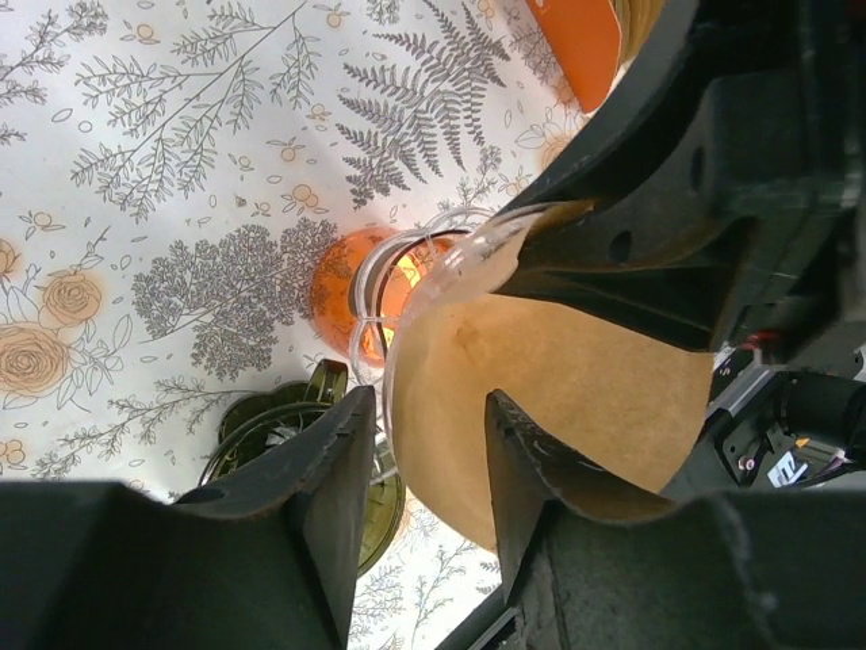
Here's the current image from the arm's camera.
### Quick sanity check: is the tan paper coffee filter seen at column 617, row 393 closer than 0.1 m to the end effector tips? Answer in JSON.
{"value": true}

